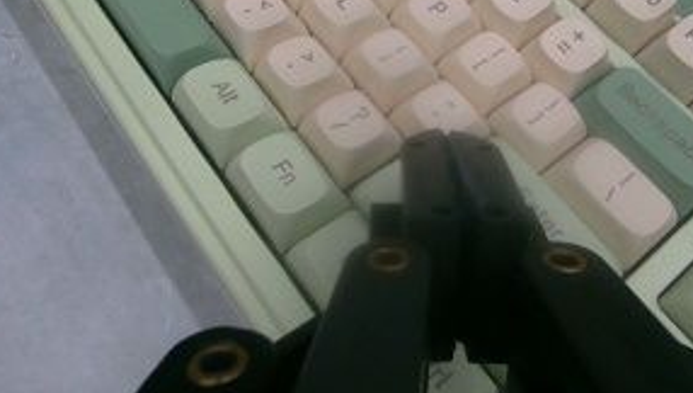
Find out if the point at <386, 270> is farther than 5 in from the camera nope
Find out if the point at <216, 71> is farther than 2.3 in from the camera yep
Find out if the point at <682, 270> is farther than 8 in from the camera nope
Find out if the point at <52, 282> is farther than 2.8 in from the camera yep
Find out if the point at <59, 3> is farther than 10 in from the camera nope
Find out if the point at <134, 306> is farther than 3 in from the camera yep
